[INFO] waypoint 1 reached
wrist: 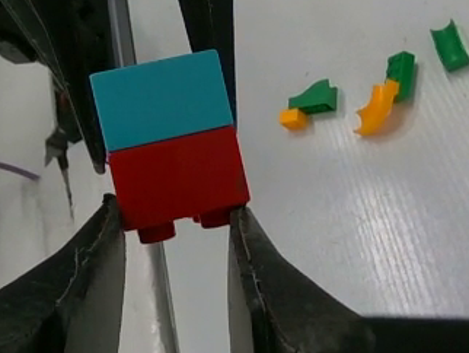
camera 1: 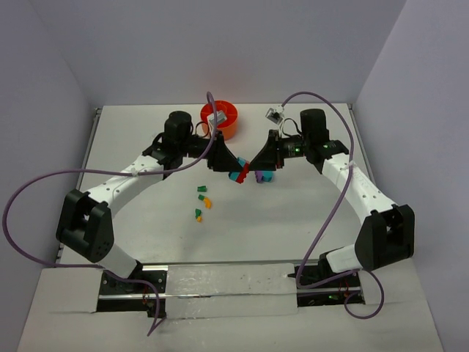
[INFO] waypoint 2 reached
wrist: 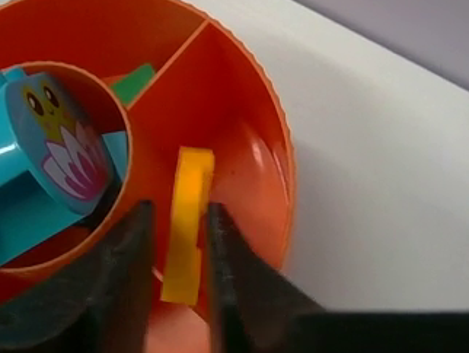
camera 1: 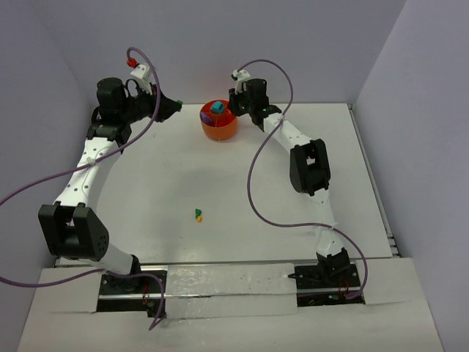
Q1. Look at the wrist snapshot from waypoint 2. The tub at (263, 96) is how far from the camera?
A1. 19.4 centimeters

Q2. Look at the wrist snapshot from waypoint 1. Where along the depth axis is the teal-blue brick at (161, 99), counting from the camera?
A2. 13.5 centimeters

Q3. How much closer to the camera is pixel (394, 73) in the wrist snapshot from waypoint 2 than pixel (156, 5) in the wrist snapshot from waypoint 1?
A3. 29.9 centimeters

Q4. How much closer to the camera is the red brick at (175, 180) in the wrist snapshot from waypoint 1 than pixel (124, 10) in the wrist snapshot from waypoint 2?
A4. 6.5 centimeters

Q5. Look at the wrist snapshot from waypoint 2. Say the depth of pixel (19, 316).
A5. 7.7 centimeters

